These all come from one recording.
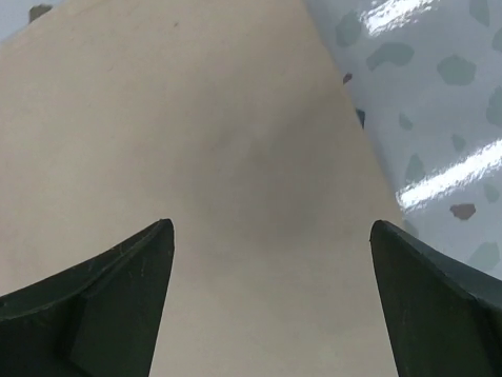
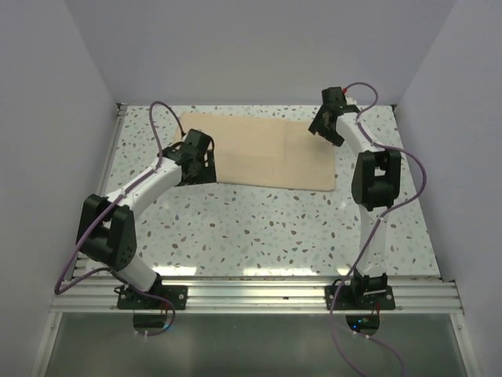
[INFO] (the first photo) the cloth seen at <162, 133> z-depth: 20.0 cm
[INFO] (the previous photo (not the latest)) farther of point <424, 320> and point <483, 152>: Point <483, 152>
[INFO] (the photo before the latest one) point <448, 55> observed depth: 16.7 cm
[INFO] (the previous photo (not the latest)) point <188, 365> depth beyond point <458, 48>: 7.4 cm
